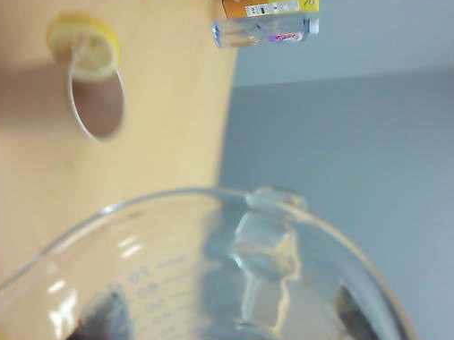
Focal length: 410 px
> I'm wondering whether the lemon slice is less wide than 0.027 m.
No.
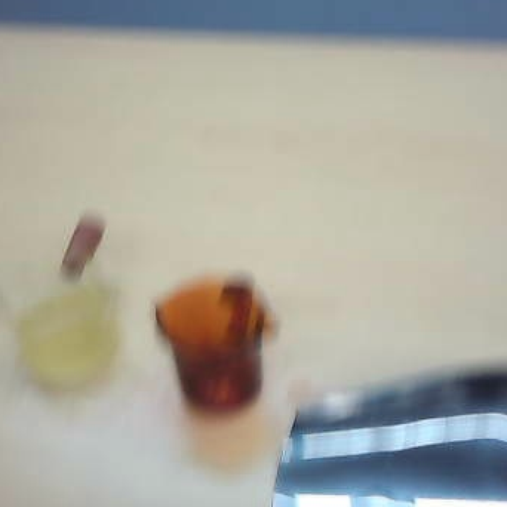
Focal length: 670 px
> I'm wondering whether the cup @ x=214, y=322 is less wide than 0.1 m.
Yes.
